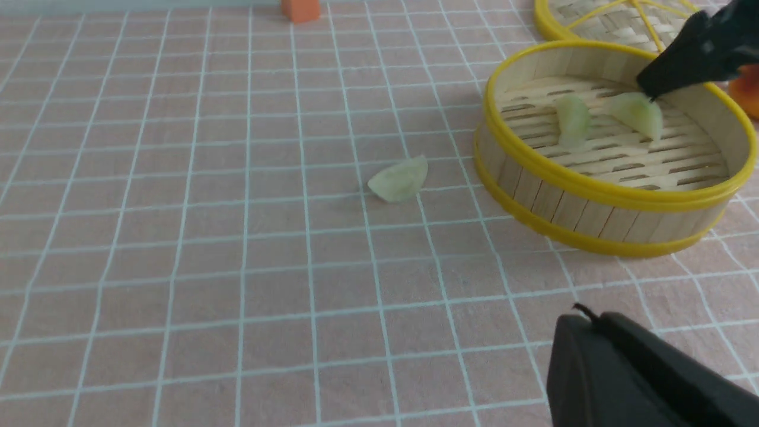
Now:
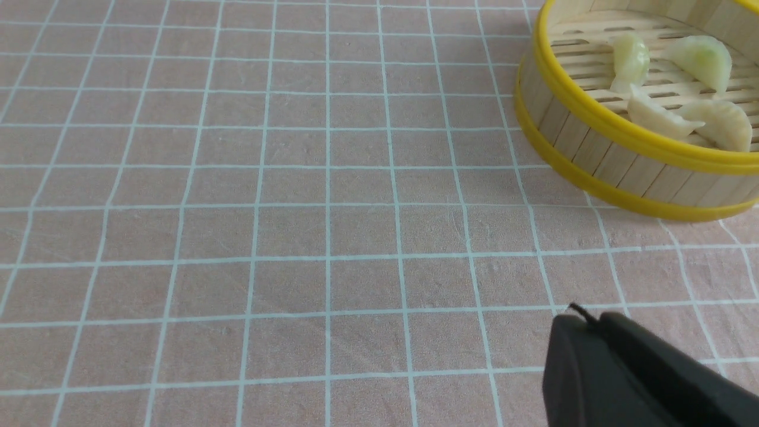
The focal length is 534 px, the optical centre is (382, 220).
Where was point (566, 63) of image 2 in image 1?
[516, 125]
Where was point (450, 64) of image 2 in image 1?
[414, 133]
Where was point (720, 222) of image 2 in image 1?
[672, 255]
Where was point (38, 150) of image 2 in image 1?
[32, 237]
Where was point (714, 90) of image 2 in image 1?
[651, 139]
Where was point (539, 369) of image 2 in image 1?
[520, 403]
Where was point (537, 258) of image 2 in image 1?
[508, 301]
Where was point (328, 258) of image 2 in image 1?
[313, 315]
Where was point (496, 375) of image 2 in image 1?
[478, 411]
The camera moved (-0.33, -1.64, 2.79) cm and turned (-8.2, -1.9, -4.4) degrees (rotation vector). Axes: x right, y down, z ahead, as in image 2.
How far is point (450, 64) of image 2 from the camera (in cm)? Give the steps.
Same point in image 1: (414, 133)
Lens distortion: small
Without the rotation = (414, 133) rotated by (8.2, 1.9, 4.4) degrees = (443, 55)
Parallax in y = 55 - 64 = -9 px, too small to triangulate
Estimated depth ≈ 47.2 cm
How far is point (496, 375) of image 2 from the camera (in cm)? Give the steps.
Same point in image 1: (478, 411)
Lens distortion: small
Without the rotation = (478, 411) rotated by (8.2, 1.9, 4.4) degrees = (481, 336)
Parallax in y = 336 - 375 = -39 px
Pixels from centre = 336 - 220 = 116 px
Depth = (focal length · move down - pixels from centre · move ahead) / parallax = (534 · (-1.64) - 116 · 2.79) / (-39) = (-875.76 - 323.64) / (-39) = -1199.4 / (-39) = 30.8 cm
